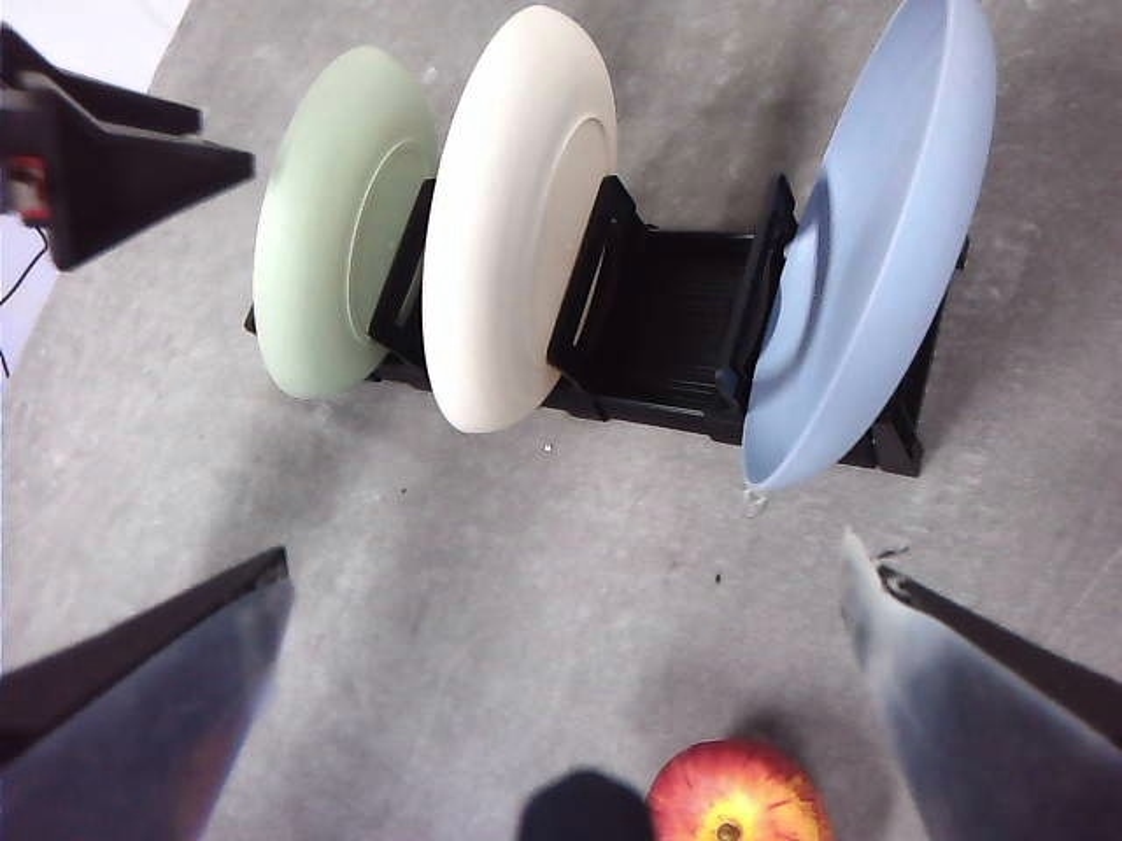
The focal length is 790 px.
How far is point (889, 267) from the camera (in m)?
0.221
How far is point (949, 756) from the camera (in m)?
0.103
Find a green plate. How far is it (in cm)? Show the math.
Location: (332, 219)
Edge pixels: (292, 394), (384, 53)
Span in pixels = sqrt((384 - 292)^2 + (394 - 53)^2) = 353 px
Physical span ≈ 18.9 cm
Depth = focal length * physical span / span in pixels = 790 * 18.9 / 353 = 42.3 cm
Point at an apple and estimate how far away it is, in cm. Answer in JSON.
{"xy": [737, 796], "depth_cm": 29.6}
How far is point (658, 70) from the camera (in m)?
0.524
